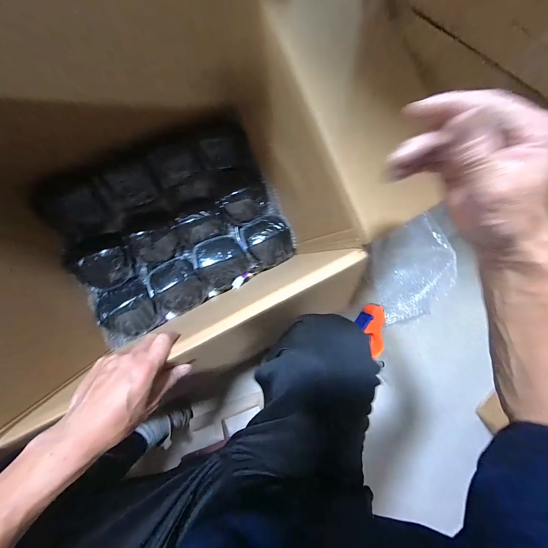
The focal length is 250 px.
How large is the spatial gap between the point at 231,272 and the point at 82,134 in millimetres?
420

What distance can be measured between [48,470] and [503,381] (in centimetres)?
47.0

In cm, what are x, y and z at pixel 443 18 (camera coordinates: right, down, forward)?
(25.4, -38.4, 37.0)

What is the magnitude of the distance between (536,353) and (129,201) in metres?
0.737

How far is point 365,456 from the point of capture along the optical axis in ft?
2.449

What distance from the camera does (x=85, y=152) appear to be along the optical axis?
0.512 m

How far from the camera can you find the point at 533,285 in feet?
0.705

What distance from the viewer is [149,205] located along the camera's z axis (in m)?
0.616

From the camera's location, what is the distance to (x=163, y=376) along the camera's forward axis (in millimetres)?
327

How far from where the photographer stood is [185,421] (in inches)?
26.79

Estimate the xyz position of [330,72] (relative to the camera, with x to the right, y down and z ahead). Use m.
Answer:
(0.077, -0.276, 0.337)

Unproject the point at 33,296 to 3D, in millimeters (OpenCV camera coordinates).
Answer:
(-451, 42, 460)

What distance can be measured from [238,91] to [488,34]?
1.481ft

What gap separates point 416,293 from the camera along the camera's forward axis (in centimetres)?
70.1

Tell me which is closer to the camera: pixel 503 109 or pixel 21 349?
pixel 503 109

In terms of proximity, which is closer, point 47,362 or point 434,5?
point 434,5

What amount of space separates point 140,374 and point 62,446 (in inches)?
3.29

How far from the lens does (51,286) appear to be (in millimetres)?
503

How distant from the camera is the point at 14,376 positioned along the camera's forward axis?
39.0cm

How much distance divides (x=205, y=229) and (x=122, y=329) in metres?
0.308

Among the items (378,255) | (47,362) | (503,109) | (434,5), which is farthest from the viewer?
(378,255)

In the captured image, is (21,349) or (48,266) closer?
(21,349)

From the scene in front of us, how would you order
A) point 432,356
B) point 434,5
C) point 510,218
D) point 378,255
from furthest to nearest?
1. point 432,356
2. point 378,255
3. point 434,5
4. point 510,218
